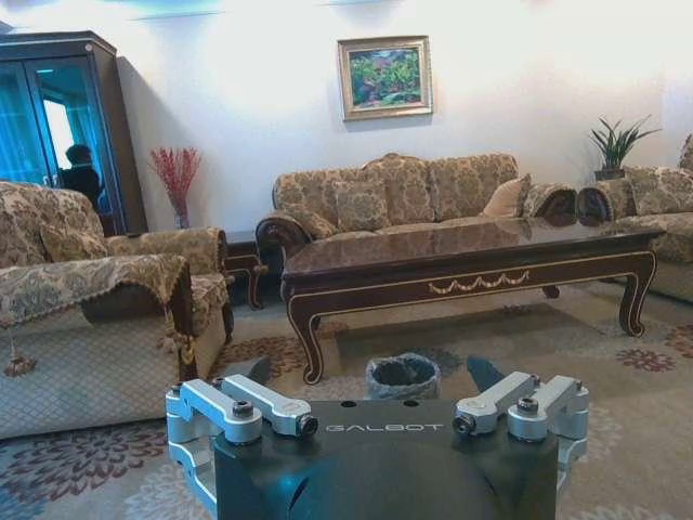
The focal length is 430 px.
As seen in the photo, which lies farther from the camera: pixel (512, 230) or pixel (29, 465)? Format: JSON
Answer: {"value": "pixel (512, 230)"}
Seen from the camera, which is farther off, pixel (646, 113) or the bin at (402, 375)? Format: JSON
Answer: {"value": "pixel (646, 113)"}
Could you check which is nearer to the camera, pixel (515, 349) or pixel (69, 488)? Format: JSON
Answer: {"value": "pixel (69, 488)"}
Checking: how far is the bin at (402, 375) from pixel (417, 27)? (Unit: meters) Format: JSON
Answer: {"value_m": 3.26}
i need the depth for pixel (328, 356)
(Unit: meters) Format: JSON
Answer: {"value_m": 2.16}
